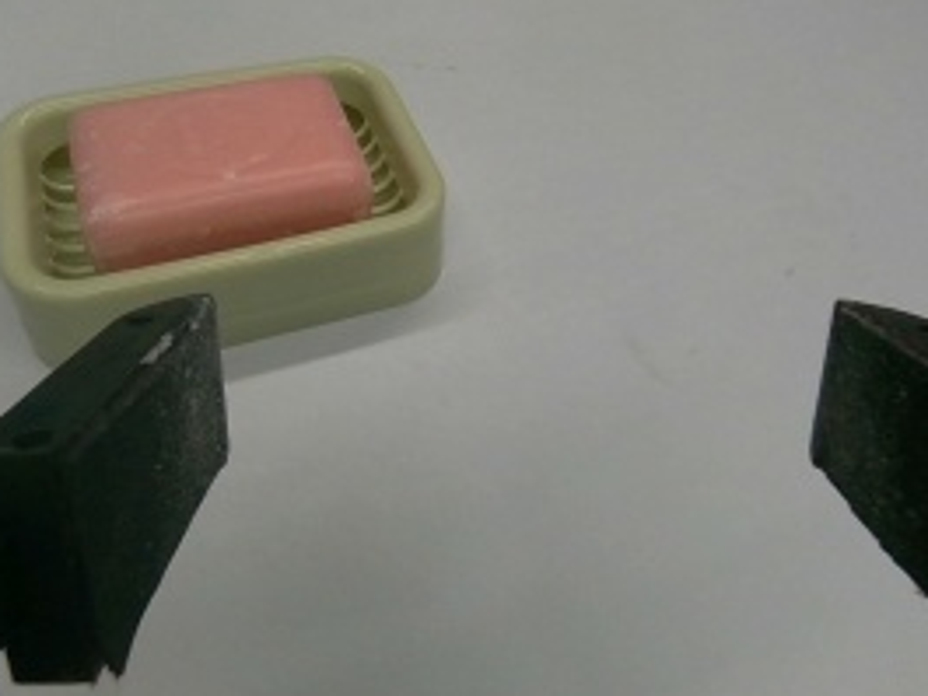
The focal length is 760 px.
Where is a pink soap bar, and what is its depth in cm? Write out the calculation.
Pixel: (218, 166)
Edges: (77, 192), (353, 146)
Size in pixels = √((353 - 77)² + (192 - 146)²) = 280 px
Real size ≈ 7.3 cm
Depth = focal length × real size / size in pixels = 760 × 7.3 / 280 = 19.8 cm
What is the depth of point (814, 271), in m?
0.265
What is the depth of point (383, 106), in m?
0.249
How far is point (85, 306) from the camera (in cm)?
19.0
